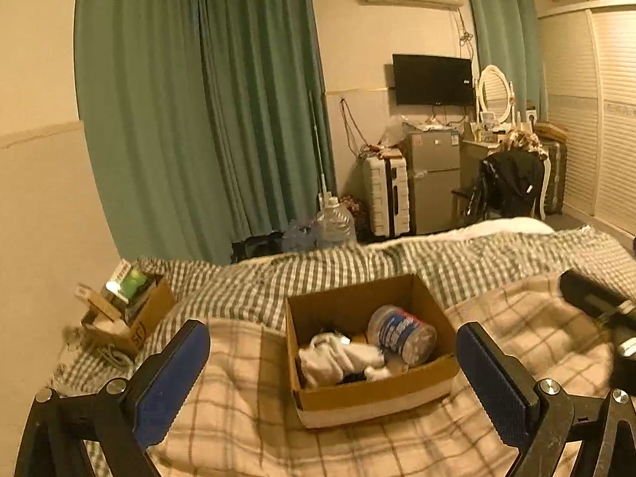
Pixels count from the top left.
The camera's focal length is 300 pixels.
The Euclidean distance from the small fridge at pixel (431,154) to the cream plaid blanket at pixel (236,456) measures 215.6 cm.
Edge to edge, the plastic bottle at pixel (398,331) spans 5.7 cm.
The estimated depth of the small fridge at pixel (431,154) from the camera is 205.3 cm.
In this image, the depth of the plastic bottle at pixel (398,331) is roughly 38.3 cm.
